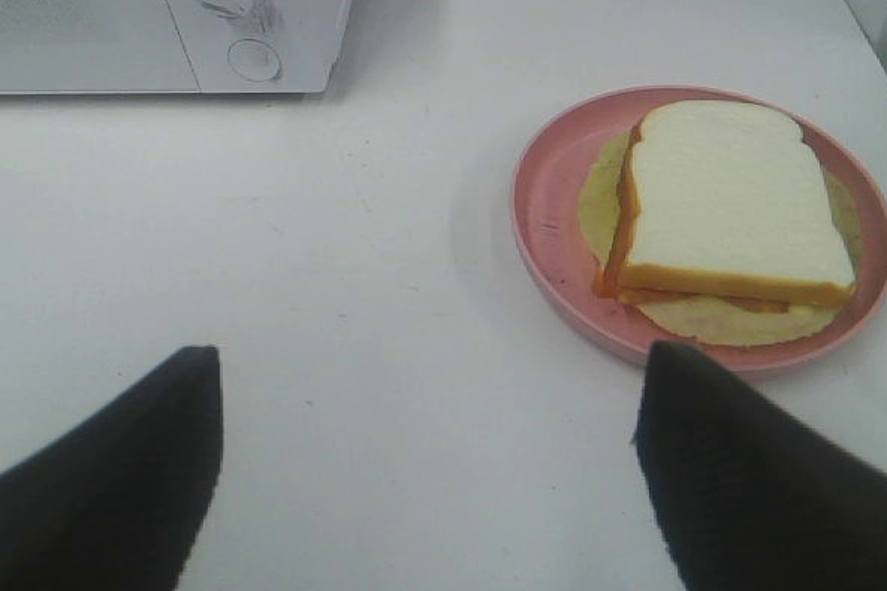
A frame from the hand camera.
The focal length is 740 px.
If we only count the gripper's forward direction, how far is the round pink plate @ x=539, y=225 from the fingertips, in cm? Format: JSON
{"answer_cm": 32.1}
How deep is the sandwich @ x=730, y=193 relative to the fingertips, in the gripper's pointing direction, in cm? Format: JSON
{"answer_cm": 27.7}
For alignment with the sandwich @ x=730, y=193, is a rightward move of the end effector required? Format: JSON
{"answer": true}
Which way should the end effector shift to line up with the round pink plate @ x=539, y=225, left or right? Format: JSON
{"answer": "right"}
